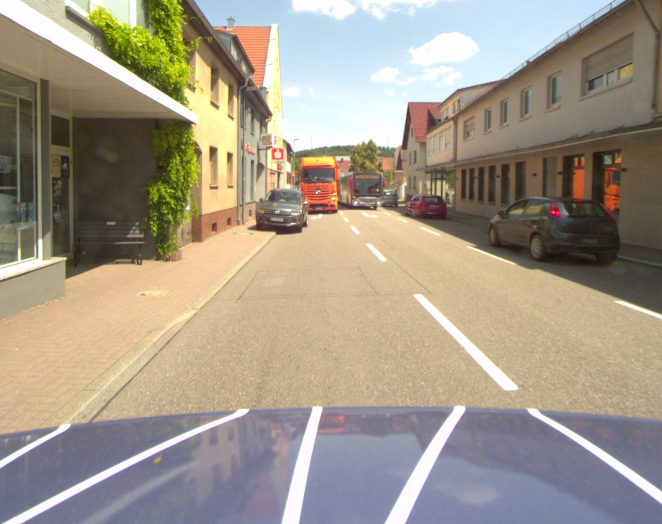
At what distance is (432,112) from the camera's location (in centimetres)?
4563

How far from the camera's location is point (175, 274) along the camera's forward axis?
27.6 ft

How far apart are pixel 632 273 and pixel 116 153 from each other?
1110 cm

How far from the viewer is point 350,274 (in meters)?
8.68

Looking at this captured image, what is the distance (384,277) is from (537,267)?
12.8ft

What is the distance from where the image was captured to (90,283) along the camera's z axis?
24.0 feet

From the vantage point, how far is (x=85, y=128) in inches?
323

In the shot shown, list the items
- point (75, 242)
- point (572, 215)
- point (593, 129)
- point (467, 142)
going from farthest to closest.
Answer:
point (467, 142) → point (593, 129) → point (572, 215) → point (75, 242)

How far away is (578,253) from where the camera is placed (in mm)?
8514

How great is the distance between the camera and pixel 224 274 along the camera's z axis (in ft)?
28.6

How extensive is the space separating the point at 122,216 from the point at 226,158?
22.2ft

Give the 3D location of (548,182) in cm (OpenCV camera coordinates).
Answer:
(873, -325, 1687)

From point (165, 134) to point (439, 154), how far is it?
97.6 ft

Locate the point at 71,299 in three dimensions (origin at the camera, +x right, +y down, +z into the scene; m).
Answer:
(-3.88, 0.53, 6.33)

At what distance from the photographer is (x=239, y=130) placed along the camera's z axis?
16.6 meters

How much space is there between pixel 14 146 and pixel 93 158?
3.67 meters

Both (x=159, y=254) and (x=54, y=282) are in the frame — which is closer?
(x=54, y=282)

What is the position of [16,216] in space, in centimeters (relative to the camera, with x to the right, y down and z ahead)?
(-389, -56, 505)

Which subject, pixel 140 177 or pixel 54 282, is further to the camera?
pixel 140 177

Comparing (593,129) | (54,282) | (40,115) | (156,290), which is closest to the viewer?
(40,115)

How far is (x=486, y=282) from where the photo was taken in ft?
25.7

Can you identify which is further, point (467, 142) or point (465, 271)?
point (467, 142)

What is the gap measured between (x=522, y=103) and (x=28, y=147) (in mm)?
19334
